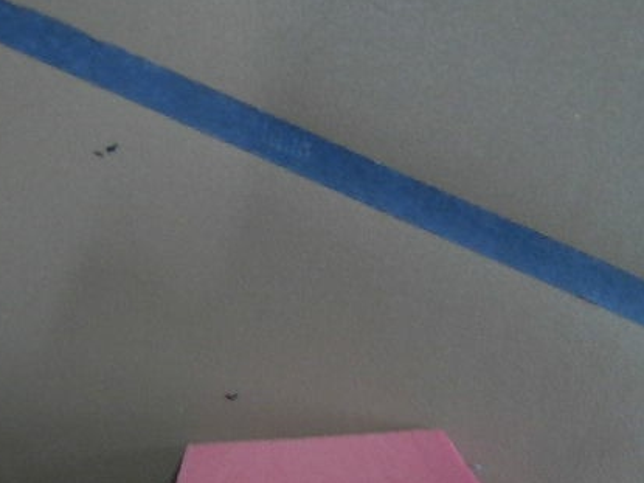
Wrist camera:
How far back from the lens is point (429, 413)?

Looks like 7.1 inches.

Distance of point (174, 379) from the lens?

I'd estimate 6.8 inches.

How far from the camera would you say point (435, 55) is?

The depth is 6.8 inches.

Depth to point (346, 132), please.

Somewhere near 6.8 inches.

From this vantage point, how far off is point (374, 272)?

Roughly 6.9 inches from the viewpoint.

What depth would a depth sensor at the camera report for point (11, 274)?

It's roughly 6.6 inches from the lens.

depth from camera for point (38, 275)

The camera is 6.6 inches from point (38, 275).

